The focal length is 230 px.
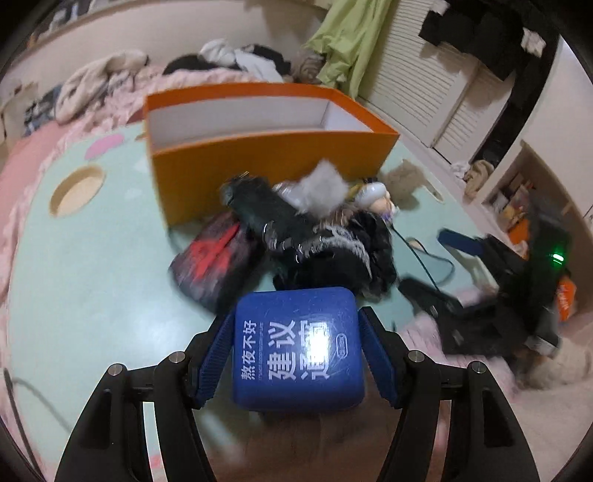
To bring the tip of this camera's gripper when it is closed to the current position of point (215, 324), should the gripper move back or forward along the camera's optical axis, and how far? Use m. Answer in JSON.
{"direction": "back", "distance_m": 0.036}

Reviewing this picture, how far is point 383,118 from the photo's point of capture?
0.90 m

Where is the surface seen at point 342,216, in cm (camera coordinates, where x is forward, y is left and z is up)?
(16.7, -3.5, 2.7)

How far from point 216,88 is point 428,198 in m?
0.30

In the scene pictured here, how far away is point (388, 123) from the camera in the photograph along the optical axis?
2.916 ft

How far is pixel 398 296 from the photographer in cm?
17.2

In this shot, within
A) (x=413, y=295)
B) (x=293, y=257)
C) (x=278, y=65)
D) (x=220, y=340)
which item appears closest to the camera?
(x=220, y=340)

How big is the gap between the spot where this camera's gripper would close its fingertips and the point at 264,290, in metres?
0.03

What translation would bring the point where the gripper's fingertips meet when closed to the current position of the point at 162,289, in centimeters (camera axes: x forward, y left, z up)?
(0.0, 8.8, 1.0)

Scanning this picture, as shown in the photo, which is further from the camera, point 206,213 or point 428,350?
point 206,213

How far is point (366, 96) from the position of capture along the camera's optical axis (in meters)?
0.93

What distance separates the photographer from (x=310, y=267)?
11.6 centimetres

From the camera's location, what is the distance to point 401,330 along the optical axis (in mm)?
145

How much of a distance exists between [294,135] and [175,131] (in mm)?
141

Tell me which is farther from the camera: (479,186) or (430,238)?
(479,186)

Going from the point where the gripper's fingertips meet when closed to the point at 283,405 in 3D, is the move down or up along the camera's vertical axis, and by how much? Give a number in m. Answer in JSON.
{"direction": "down", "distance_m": 0.030}

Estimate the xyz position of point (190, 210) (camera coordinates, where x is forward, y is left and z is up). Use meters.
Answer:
(0.155, 0.079, 0.031)

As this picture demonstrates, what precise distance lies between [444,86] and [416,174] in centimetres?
79.4

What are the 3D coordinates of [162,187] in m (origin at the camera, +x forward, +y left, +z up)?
(0.123, 0.084, 0.041)

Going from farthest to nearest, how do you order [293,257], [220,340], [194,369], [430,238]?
1. [430,238]
2. [293,257]
3. [220,340]
4. [194,369]

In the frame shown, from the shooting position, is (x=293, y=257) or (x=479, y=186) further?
(x=479, y=186)

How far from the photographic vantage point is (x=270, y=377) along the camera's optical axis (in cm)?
8.5

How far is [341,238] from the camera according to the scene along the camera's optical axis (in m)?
0.12

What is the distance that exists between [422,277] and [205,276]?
183 millimetres

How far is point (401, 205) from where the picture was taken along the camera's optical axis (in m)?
0.25

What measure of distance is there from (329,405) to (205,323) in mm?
86

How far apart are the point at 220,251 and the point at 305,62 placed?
1324mm
